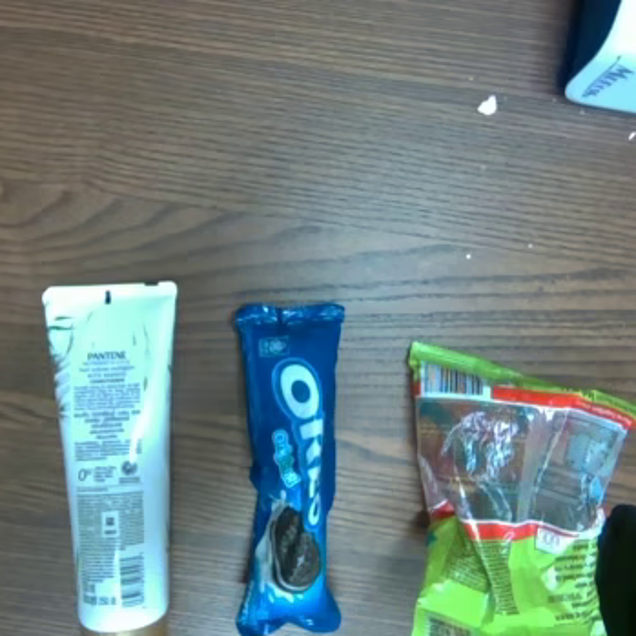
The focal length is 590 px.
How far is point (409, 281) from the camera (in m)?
0.355
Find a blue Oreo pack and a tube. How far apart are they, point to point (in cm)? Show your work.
Blue Oreo pack: at (288, 336), depth ~ 32.8 cm
Tube: at (112, 319), depth ~ 33.9 cm
Offset across the image ~ 10.1 cm
Depth offset = 33.9 - 32.8 = 1.1 cm
Straight-line distance = sqrt(offset across the image**2 + depth offset**2) = sqrt(10.1**2 + 1.1**2) = 10.2 cm
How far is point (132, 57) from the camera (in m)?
0.345
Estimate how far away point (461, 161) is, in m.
0.352
